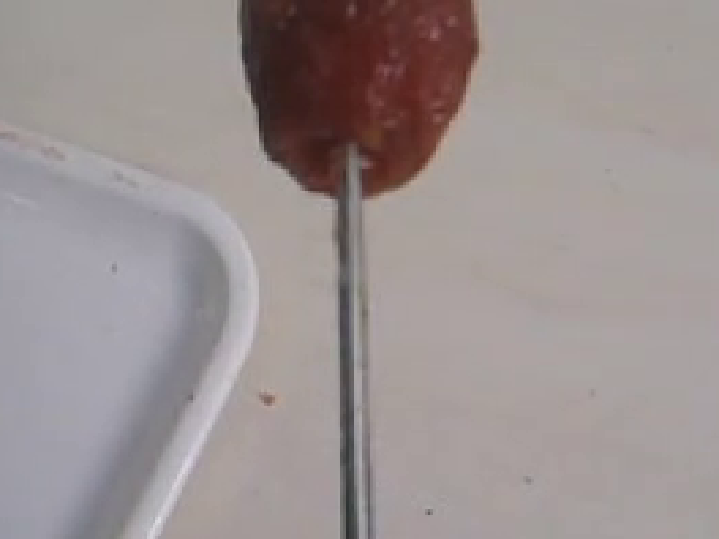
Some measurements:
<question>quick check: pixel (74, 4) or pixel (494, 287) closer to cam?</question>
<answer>Pixel (494, 287).</answer>
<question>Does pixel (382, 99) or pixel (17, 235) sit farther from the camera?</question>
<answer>Pixel (17, 235).</answer>
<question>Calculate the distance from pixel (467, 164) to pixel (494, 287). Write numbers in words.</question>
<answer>Three centimetres.</answer>
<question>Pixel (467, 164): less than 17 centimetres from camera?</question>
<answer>Nope.</answer>
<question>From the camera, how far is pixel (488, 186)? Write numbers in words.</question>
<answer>Twenty-nine centimetres.</answer>
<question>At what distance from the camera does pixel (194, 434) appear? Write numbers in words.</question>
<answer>Twenty-seven centimetres.</answer>
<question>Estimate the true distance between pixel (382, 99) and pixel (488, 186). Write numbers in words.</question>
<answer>Eighteen centimetres.</answer>
